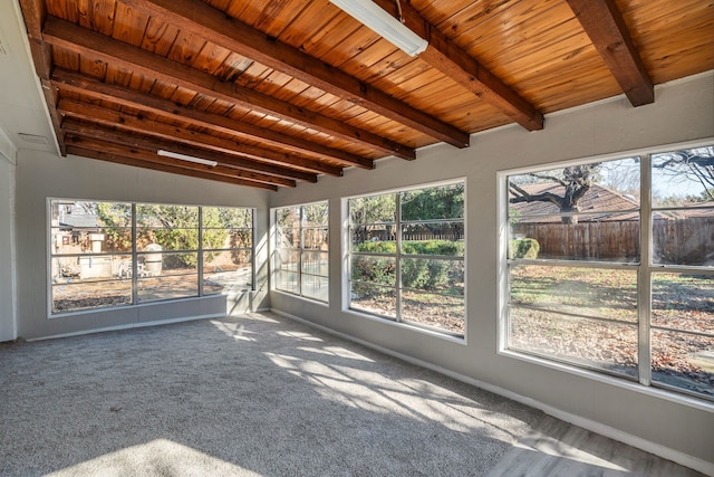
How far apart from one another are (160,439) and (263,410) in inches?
31.9

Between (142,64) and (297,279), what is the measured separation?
15.8 ft

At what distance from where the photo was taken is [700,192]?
2371mm

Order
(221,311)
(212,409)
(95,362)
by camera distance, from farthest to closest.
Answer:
1. (221,311)
2. (95,362)
3. (212,409)

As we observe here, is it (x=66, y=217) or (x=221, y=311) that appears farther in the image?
(x=221, y=311)

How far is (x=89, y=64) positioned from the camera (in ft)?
8.24

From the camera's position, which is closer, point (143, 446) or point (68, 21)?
point (68, 21)

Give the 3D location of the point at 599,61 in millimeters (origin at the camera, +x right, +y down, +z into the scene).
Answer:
(1542, -1120, 2162)

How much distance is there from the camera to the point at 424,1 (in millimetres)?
1737

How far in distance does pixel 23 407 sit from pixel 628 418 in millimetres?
5109

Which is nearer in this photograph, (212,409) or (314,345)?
(212,409)

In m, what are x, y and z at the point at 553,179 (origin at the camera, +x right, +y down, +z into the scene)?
(1.79, -0.54, 3.09)

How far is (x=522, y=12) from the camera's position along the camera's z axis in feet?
5.77

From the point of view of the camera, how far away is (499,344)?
3.36 metres

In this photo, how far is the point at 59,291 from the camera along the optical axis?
527 cm

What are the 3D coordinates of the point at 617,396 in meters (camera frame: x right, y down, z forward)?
(2.03, 1.22, 2.65)

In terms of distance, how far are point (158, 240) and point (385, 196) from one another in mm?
4203

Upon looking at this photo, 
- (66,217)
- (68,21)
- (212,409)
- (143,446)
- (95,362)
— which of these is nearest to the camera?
(68,21)

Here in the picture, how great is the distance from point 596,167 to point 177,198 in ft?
20.2

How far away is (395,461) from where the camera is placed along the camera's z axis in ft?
7.80

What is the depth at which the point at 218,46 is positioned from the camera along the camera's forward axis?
215 centimetres

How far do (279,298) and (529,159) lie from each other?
5.38 metres

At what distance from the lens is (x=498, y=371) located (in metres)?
3.37
